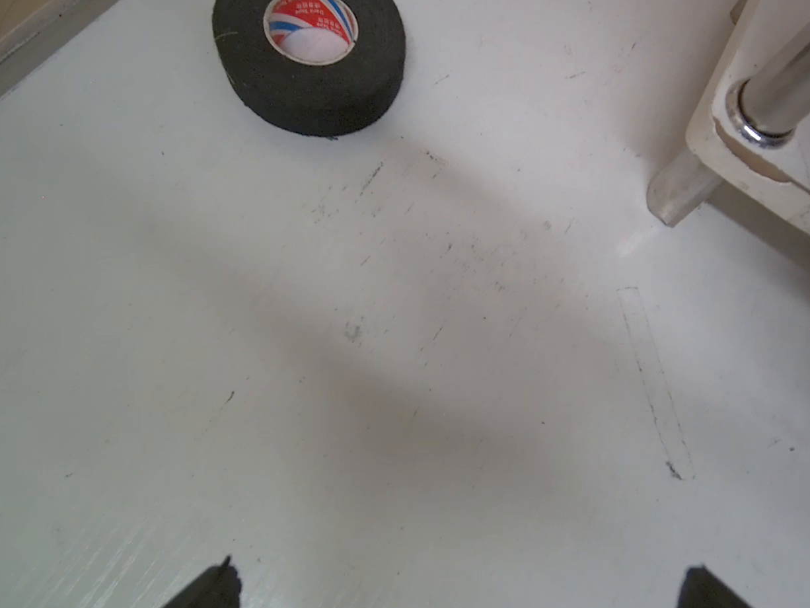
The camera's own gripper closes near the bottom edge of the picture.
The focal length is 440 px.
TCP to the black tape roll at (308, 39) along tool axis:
20.9 centimeters.
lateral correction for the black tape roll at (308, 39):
Left.
